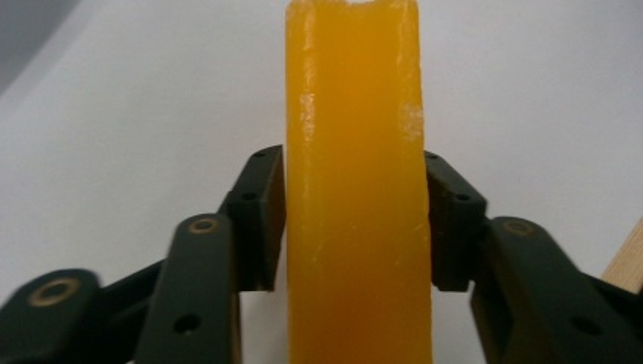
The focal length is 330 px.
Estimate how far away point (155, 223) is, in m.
0.131
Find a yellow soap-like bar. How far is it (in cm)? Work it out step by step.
Position in the image: (358, 199)
Edge pixels: (287, 183), (425, 181)
Size in the image = sqrt((425 - 287)**2 + (183 - 181)**2) = 138 px
Real size ~ 2.7 cm
Depth = focal length * real size / size in the image = 330 * 2.7 / 138 = 6.5 cm
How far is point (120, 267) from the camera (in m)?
0.129
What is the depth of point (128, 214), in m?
0.131
